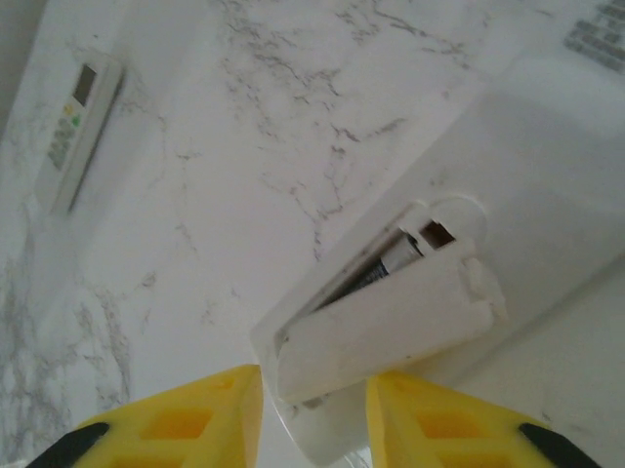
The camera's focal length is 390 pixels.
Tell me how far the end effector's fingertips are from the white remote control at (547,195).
Roughly 68 mm.
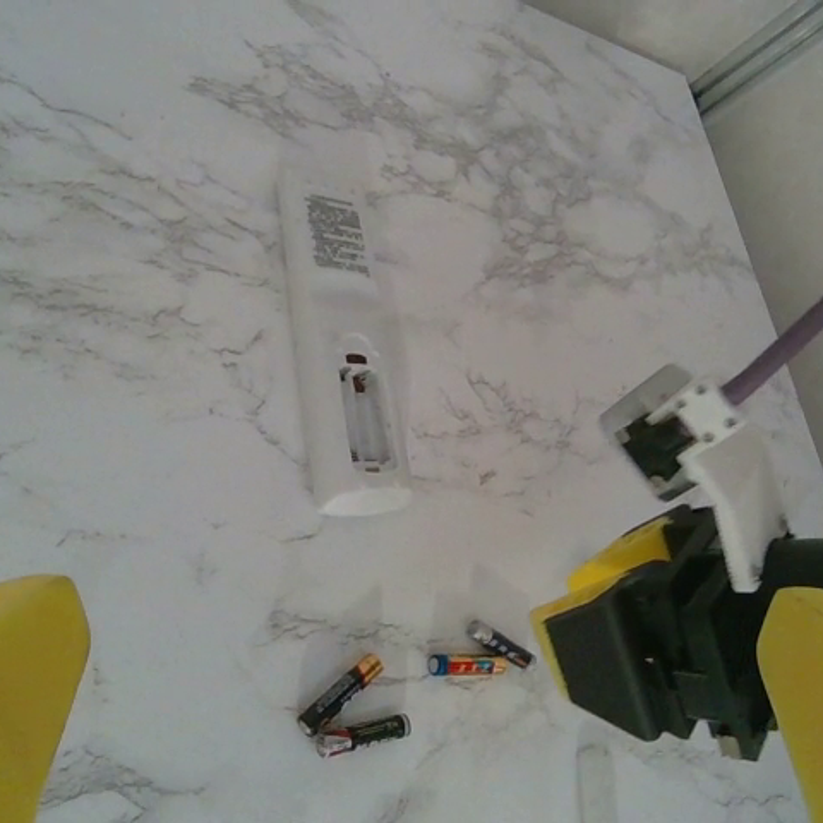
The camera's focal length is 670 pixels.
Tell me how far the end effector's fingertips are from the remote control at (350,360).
Roughly 240 mm.
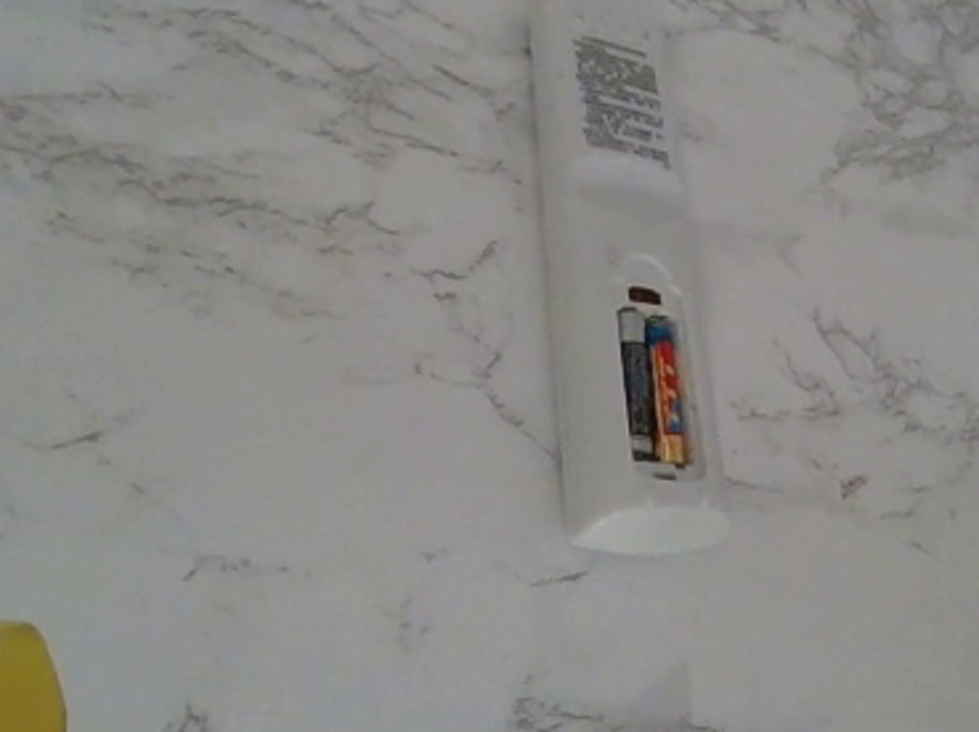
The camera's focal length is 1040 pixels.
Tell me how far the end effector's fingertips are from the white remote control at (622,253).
Roughly 225 mm.
